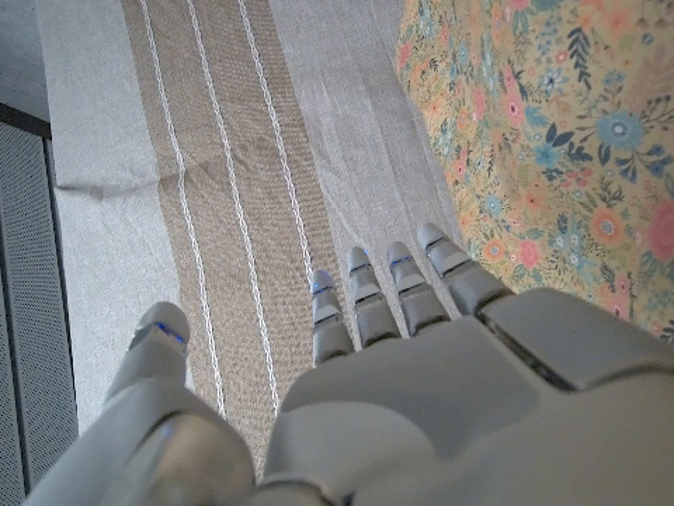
Looking at this photo, would you say the point at (x=232, y=316) is nearer to the camera than the point at (x=577, y=114)?
Answer: No
how far away is the point at (x=452, y=54) from the camera in this shot
Answer: In this image, the depth of the point at (x=452, y=54) is roughly 11.6 in.
Distance of the point at (x=3, y=62) relative to the point at (x=91, y=287)?
Answer: The real-world distance between the point at (x=91, y=287) and the point at (x=3, y=62) is approximately 41.4 in.
Is the point at (x=91, y=287) located more distant from the camera compared to the point at (x=37, y=145)?
Answer: No
